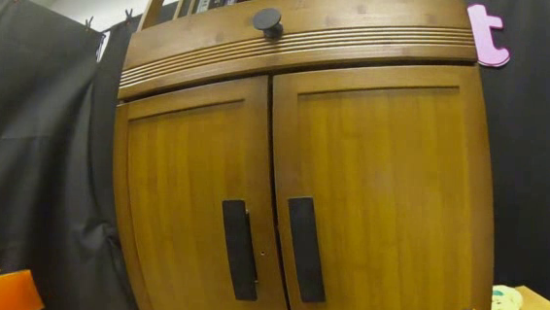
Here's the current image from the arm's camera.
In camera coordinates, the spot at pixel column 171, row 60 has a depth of 0.48 meters.
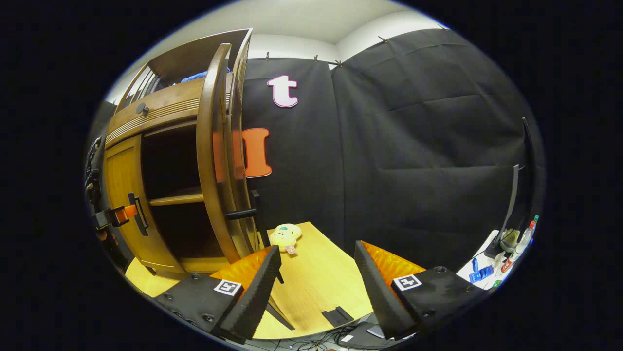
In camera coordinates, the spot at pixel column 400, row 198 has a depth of 0.73 meters.
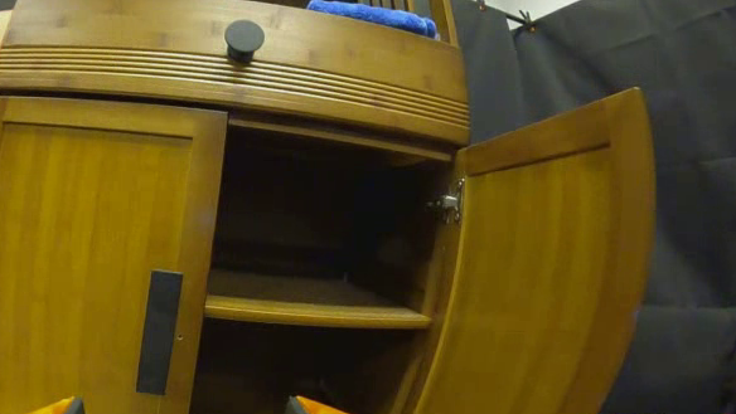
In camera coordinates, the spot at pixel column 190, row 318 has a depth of 0.36 meters.
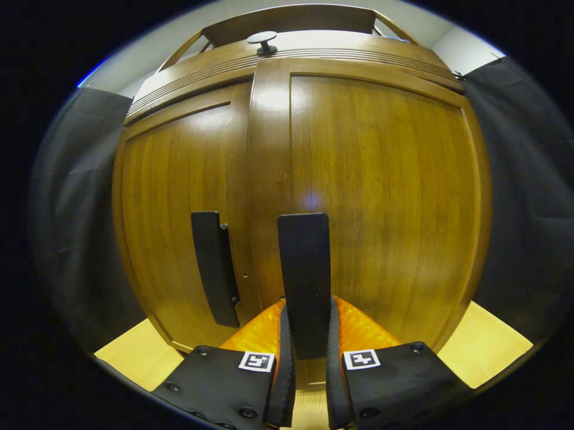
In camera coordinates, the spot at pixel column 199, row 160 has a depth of 0.20 meters.
